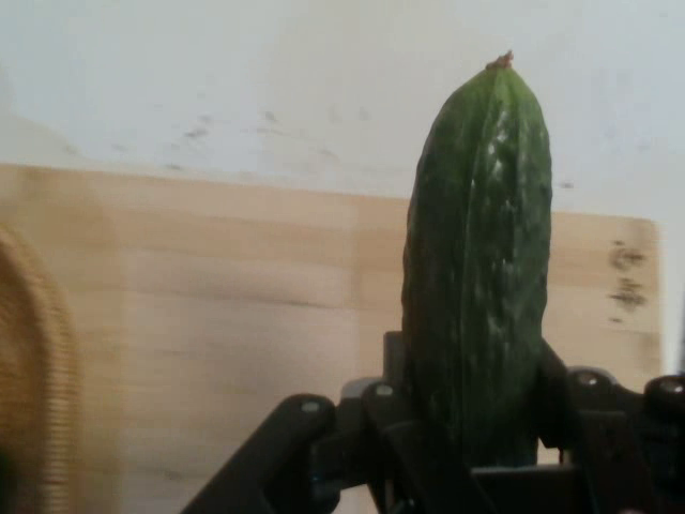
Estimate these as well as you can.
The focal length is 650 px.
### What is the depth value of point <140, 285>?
Approximately 35.6 centimeters.

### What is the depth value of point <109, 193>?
Approximately 37.4 centimeters.

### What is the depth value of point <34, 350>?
Approximately 30.0 centimeters.

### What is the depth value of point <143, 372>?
Approximately 34.5 centimeters.

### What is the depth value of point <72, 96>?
Approximately 40.5 centimeters.

